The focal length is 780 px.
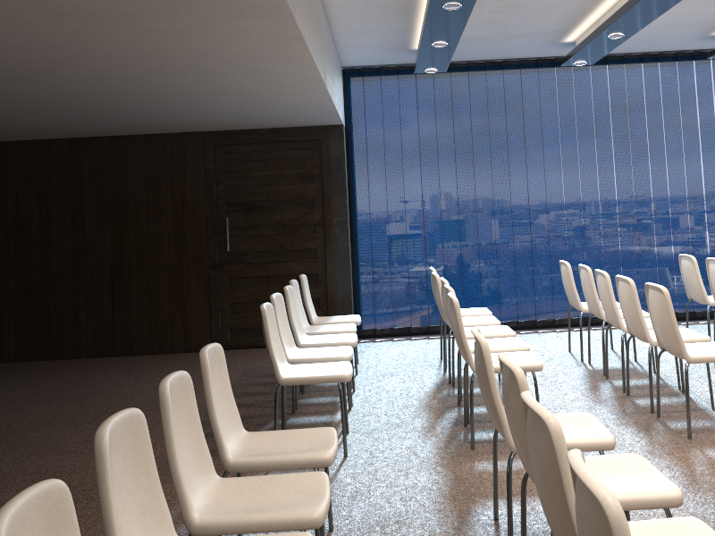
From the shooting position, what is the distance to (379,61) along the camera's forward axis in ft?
28.4

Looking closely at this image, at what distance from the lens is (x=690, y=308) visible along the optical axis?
354 inches

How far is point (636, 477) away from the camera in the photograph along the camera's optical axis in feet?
9.24

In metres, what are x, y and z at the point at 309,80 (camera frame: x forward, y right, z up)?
(5.84, -0.37, 1.42)

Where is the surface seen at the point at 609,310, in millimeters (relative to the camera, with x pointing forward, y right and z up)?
(6037, 1936, -325)

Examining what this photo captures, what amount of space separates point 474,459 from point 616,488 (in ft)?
6.40

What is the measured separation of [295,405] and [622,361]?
8.09ft

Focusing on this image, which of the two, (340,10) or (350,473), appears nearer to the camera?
(350,473)

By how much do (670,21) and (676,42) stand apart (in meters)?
1.10

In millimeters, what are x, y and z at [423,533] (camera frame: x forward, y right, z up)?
(3643, 295, -1164)

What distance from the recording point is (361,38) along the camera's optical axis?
295 inches

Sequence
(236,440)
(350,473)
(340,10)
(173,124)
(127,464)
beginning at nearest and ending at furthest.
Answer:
(127,464) < (236,440) < (350,473) < (340,10) < (173,124)

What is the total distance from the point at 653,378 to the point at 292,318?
291 centimetres

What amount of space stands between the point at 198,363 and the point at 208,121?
248 centimetres

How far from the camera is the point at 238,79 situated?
564cm

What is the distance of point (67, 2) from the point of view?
3517mm

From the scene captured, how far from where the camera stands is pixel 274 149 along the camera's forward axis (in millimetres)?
8827

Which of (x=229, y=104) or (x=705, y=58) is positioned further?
(x=705, y=58)

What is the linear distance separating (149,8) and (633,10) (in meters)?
3.93

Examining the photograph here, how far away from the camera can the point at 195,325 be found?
8.96 m

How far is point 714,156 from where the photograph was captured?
29.1 feet

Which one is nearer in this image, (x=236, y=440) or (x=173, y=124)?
(x=236, y=440)

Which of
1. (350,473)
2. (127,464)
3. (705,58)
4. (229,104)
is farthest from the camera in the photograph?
(705,58)
